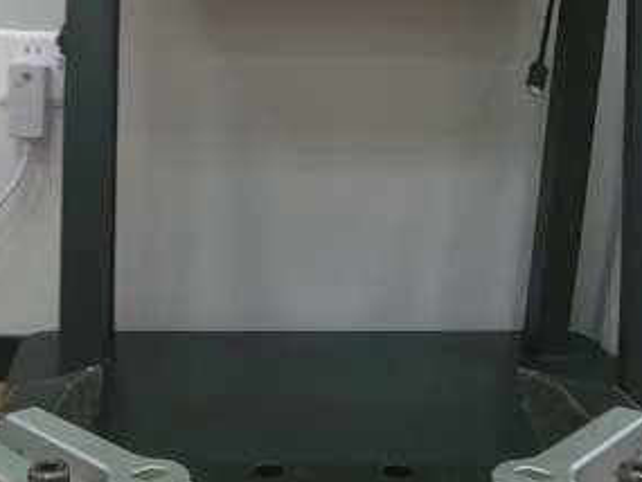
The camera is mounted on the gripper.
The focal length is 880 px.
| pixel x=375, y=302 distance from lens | 114.9 cm |
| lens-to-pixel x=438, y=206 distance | 112.7 cm |
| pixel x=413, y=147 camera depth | 110.1 cm |
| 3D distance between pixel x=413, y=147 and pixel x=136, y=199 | 34.8 cm |
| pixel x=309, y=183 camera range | 109.5 cm |
